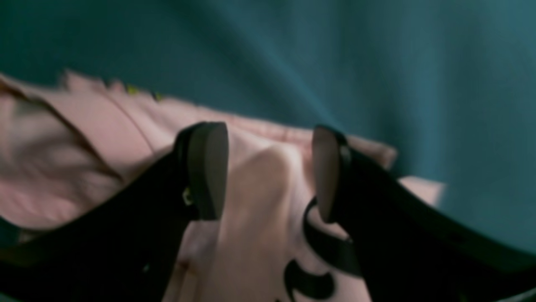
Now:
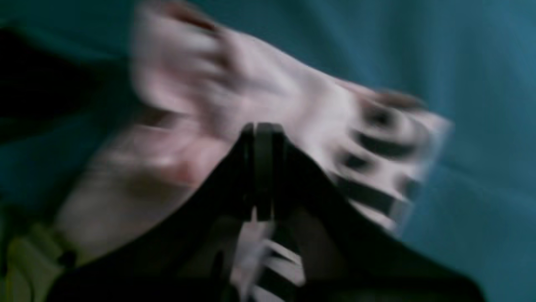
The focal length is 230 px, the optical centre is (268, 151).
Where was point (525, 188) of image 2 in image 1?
out of view
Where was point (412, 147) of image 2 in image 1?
hidden
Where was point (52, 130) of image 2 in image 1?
out of view
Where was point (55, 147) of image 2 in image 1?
out of view
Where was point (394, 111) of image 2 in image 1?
hidden
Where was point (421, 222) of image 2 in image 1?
out of view
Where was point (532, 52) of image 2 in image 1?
out of view
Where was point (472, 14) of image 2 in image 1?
out of view
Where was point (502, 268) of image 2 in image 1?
out of view
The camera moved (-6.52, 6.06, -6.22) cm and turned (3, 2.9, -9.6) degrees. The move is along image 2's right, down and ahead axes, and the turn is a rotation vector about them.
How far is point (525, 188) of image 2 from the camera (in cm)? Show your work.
In image 1: out of view, so can't triangulate
Depth by eye ≈ 19.4 cm
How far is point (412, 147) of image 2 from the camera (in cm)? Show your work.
In image 1: hidden, so can't triangulate
Depth by eye ≈ 18.5 cm
